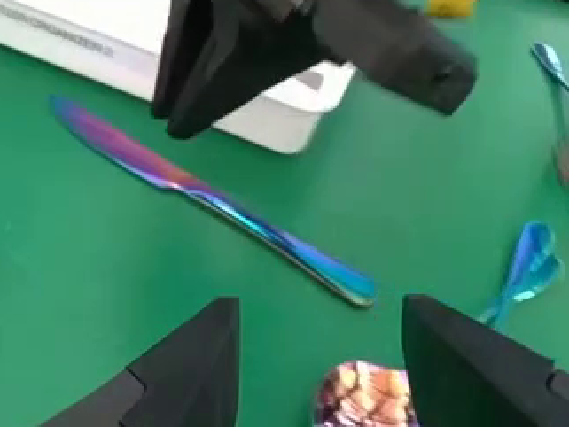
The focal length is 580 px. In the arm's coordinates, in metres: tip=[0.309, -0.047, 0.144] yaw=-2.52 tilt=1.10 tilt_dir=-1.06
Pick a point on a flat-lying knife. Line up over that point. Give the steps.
Flat-lying knife: pixel (215, 194)
Spot straight below the gripper: below the image
Error right in the image ≈ -0.013 m
Error up in the image ≈ 0.185 m
Image right, in the arm's axes = (cos(yaw), sin(yaw)) = (cos(-2.52), sin(-2.52)) = (-0.813, -0.582)
Image up, in the arm's axes = (-sin(yaw), cos(yaw)) = (0.582, -0.813)
Move = error right · image right + error up · image up = -0.013 · (-0.813, -0.582) + 0.185 · (0.582, -0.813) = (0.118, -0.143) m
Goal = tip + move = (0.309, -0.047) + (0.118, -0.143) = (0.427, -0.190) m
Distance to move = √(0.118² + (-0.143)²) = 0.185 m
Lined up to begin with (within 0.02 m)? 0.185 ≥ 0.02, so no
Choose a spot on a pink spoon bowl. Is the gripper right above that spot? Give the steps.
Pink spoon bowl: pixel (366, 408)
Spot straight below the gripper: below the image
Error right in the image ≈ 0.061 m
Error up in the image ≈ 0.050 m
Image right, in the arm's axes = (cos(yaw), sin(yaw)) = (cos(-2.52), sin(-2.52)) = (-0.813, -0.582)
Image up, in the arm's axes = (-sin(yaw), cos(yaw)) = (0.582, -0.813)
Move = error right · image right + error up · image up = 0.061 · (-0.813, -0.582) + 0.050 · (0.582, -0.813) = (-0.020, -0.076) m
Goal = tip + move = (0.309, -0.047) + (-0.020, -0.076) = (0.289, -0.123) m
Distance to move = √((-0.020)² + (-0.076)²) = 0.079 m
Lined up (within 0.02 m)? 0.079 ≥ 0.02, so no
